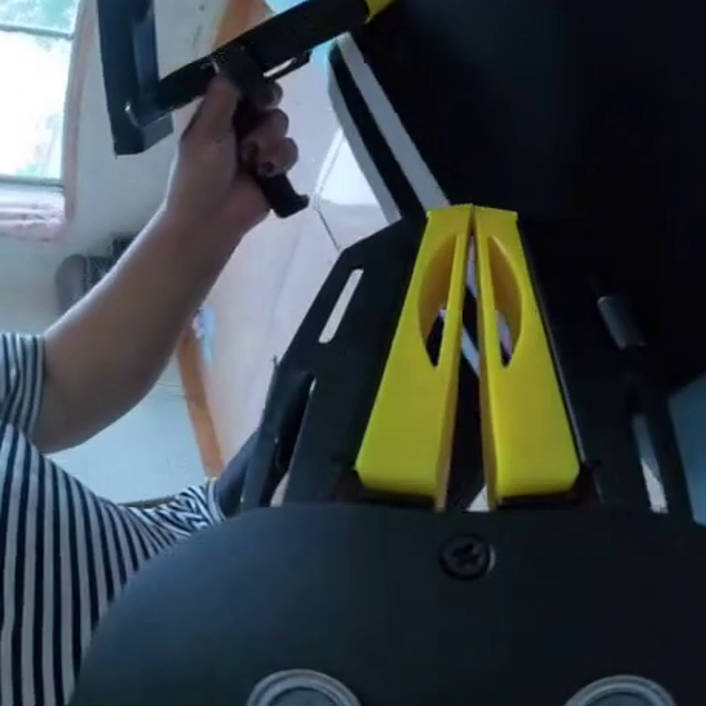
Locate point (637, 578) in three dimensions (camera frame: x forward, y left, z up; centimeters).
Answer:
(4.5, -3.3, -3.2)

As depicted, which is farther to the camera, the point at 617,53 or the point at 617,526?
the point at 617,53

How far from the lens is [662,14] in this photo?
117mm

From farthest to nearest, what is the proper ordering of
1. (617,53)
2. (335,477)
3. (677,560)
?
(617,53) → (335,477) → (677,560)

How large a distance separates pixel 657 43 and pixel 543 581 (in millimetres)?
213

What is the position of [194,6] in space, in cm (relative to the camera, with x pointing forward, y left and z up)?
(224.6, 123.9, 216.4)

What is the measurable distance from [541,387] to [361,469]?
3.3 cm

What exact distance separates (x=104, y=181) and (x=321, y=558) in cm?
394.2

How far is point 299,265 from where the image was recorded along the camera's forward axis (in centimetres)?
185.3

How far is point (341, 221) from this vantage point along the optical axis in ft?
4.945

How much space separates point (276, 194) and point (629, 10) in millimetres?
244

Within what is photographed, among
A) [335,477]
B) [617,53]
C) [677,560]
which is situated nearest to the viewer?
[677,560]

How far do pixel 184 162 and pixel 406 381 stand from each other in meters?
0.246

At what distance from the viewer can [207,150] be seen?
250 millimetres

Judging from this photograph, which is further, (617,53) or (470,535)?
(617,53)

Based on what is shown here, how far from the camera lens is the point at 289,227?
1.888 m

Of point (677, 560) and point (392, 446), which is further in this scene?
point (392, 446)

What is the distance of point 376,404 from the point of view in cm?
7.6

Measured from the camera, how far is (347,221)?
1.477 m

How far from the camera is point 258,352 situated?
97.55 inches

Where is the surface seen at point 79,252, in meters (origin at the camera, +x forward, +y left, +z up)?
(3.587, 2.537, 0.718)

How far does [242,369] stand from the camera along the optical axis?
2.773 meters

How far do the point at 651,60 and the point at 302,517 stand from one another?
216mm
